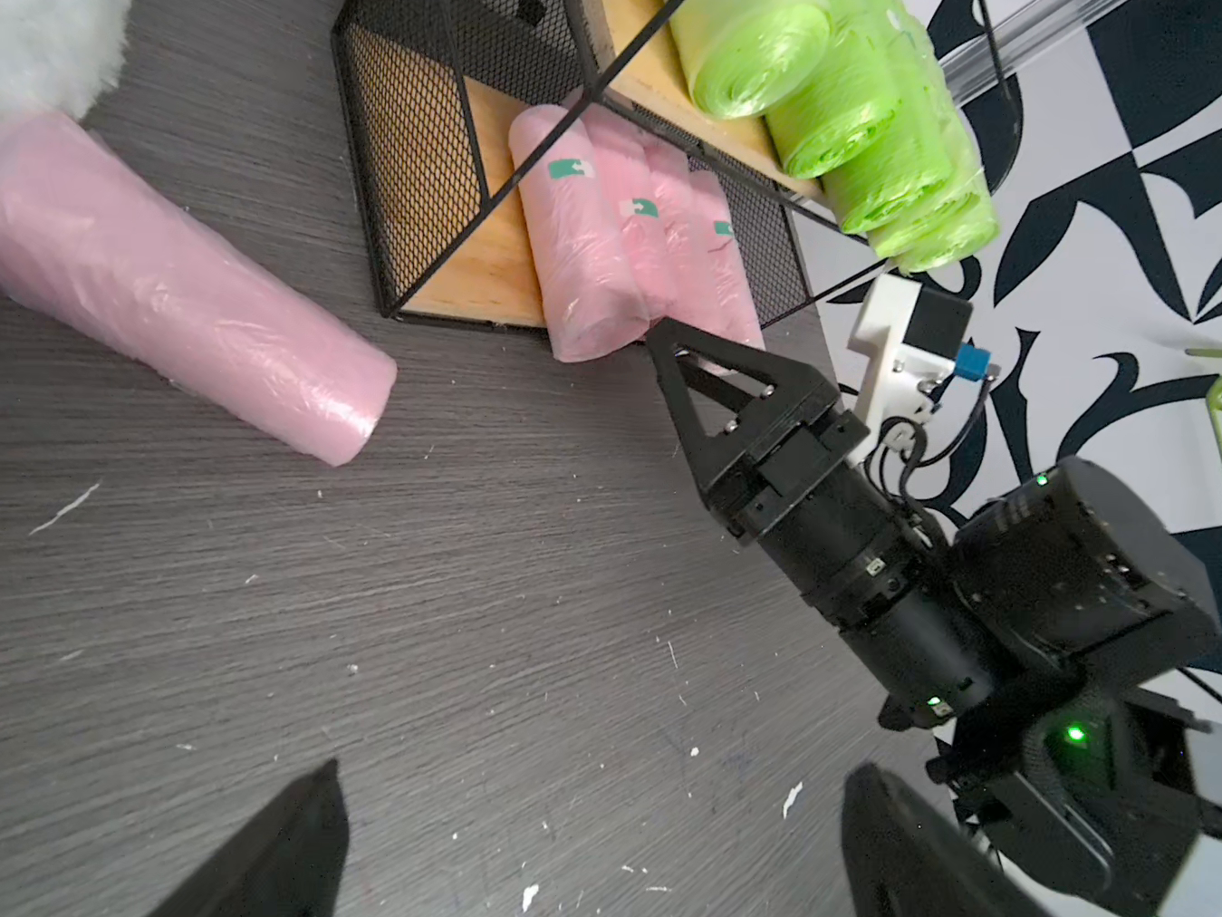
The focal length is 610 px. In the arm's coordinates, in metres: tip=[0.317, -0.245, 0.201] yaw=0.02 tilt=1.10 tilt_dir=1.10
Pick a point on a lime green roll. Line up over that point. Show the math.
Lime green roll: pixel (751, 28)
Spot straight below the gripper: (237, 789)
Gap right in the picture ≈ 0.055 m
Gap up in the picture ≈ 0.218 m
Picture right, in the arm's axes = (cos(yaw), sin(yaw)) = (cos(0.02), sin(0.02)) = (1.000, 0.020)
Picture up, in the arm's axes = (-sin(yaw), cos(yaw)) = (-0.020, 1.000)
Move = gap right × picture right + gap up × picture up = 0.055 × (1.000, 0.020) + 0.218 × (-0.020, 1.000) = (0.051, 0.219) m
Target = tip + move = (0.317, -0.245) + (0.051, 0.219) = (0.368, -0.026) m
Length of the move = √(0.051² + 0.219²) = 0.225 m
Lined up already (within 0.02 m)? 0.225 ≥ 0.02, so no
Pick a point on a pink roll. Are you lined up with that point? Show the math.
Pink roll: pixel (56, 225)
Spot straight below the gripper: (237, 789)
Gap right in the picture ≈ -0.097 m
Gap up in the picture ≈ 0.145 m
Picture right, in the arm's axes = (cos(yaw), sin(yaw)) = (cos(0.02), sin(0.02)) = (1.000, 0.020)
Picture up, in the arm's axes = (-sin(yaw), cos(yaw)) = (-0.020, 1.000)
Move = gap right × picture right + gap up × picture up = -0.097 × (1.000, 0.020) + 0.145 × (-0.020, 1.000) = (-0.100, 0.143) m
Target = tip + move = (0.317, -0.245) + (-0.100, 0.143) = (0.217, -0.102) m
Length of the move = √((-0.100)² + 0.143²) = 0.174 m
Lined up (within 0.02 m)? 0.174 ≥ 0.02, so no
